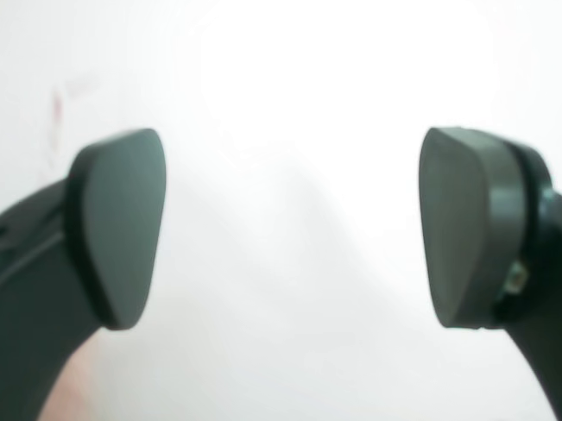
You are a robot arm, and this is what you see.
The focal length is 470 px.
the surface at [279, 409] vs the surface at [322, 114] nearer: the surface at [279, 409]
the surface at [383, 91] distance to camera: 25.8 centimetres
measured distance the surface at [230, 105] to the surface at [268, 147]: 4.8 centimetres
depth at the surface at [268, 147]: 28.3 centimetres
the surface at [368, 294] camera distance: 22.5 centimetres
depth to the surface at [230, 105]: 30.9 centimetres
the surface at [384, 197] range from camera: 23.8 centimetres
